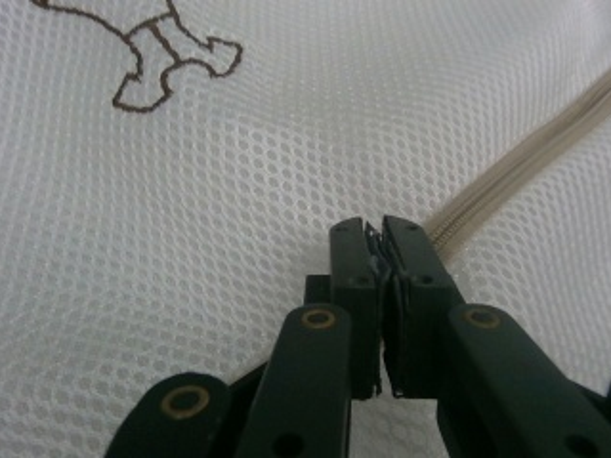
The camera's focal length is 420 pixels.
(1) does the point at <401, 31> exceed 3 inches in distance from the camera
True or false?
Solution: True
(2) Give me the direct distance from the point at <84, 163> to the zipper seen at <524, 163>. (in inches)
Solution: Roughly 5.7 inches in a straight line.
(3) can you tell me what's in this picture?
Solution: a dark robot gripper with its fingers closed is over white mesh fabric that has a beige zipper and some brown stitched outlines.
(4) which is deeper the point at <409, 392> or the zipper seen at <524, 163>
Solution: The more distant is the zipper seen at <524, 163>.
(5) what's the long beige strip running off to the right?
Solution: it's a zipper.
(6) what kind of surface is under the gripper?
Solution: it's a white mesh fabric with lots of little holes.
